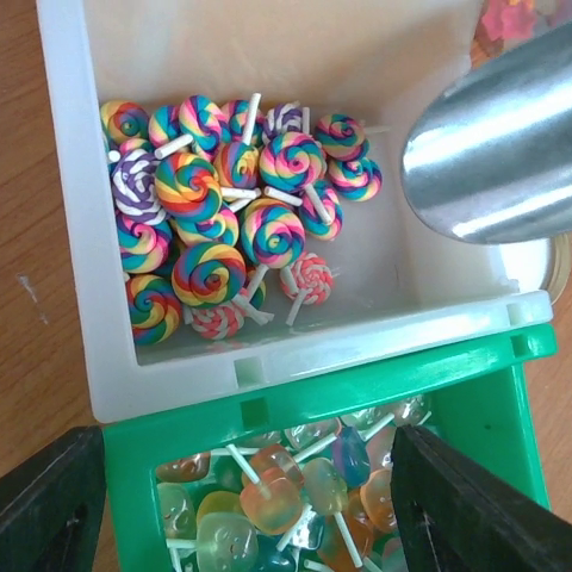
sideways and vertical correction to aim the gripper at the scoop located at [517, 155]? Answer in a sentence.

The offset is 0.079m right and 0.049m up.

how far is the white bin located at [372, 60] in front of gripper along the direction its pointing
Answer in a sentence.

The white bin located at [372, 60] is 0.139m ahead.

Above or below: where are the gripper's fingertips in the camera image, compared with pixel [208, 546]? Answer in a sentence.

The gripper's fingertips appear above pixel [208, 546] in the camera image.

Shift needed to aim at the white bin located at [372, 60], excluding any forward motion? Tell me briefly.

0.049m right and 0.076m up in the end effector's frame.

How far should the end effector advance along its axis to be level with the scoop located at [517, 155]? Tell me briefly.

About 0.069m along the axis.

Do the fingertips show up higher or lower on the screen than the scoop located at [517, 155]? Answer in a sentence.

In the picture, the fingertips appear lower than the scoop located at [517, 155].

